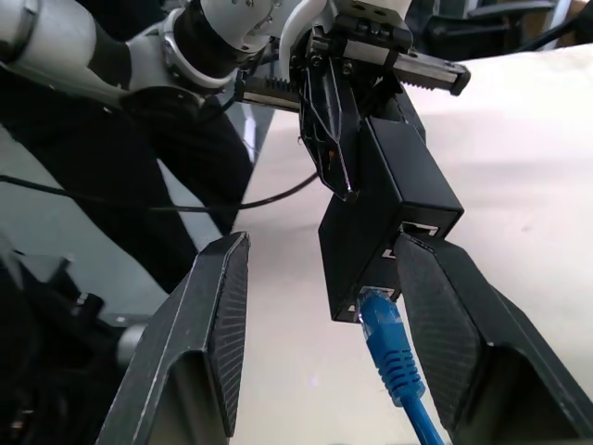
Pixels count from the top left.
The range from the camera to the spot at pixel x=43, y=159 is 59.2 centimeters.
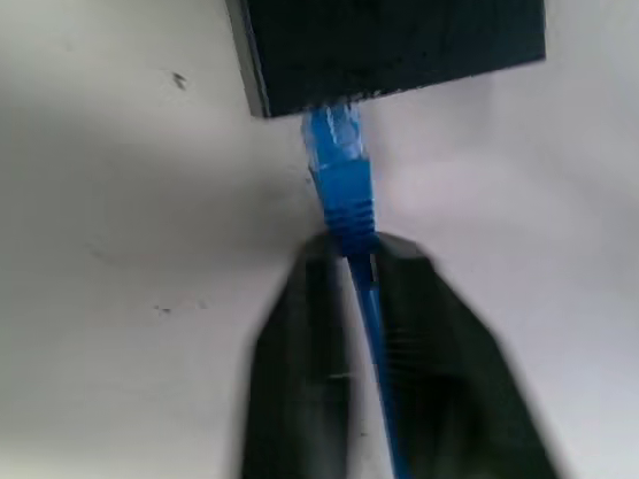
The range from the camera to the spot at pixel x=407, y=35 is 6.7 centimeters.
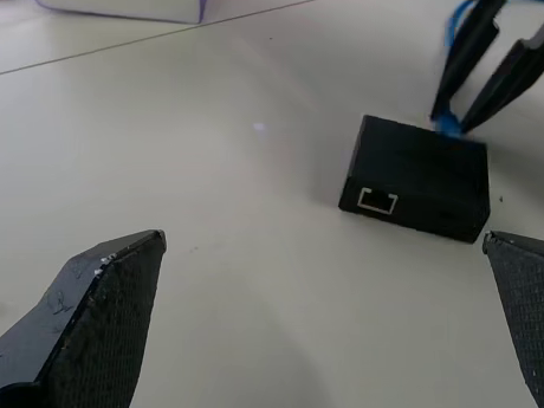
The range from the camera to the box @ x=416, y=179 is 17.8 centimeters.
